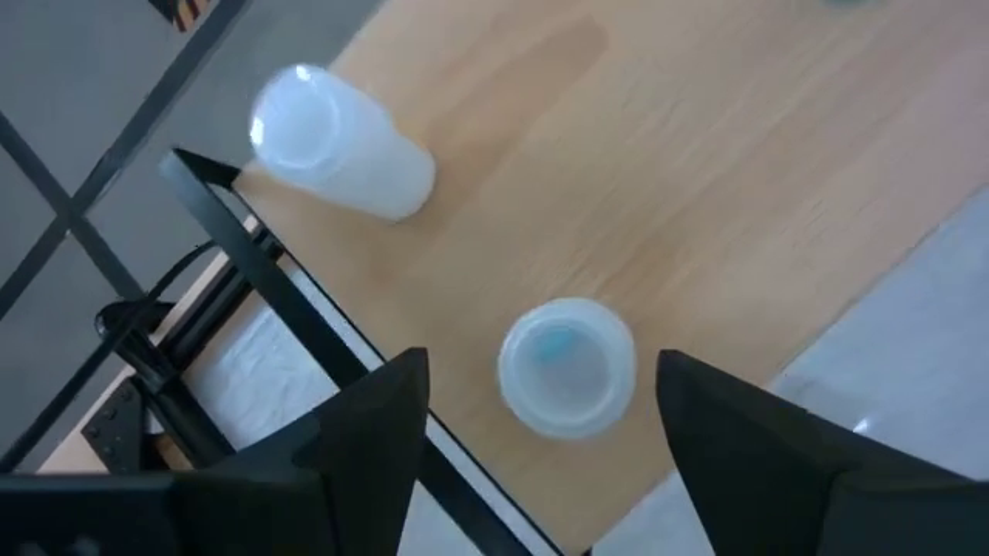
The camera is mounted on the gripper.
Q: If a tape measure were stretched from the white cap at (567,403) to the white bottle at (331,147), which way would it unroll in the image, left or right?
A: left
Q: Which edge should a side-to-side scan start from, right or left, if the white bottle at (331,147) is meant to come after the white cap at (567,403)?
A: right
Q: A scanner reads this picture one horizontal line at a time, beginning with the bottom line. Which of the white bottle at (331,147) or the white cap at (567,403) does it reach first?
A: the white cap
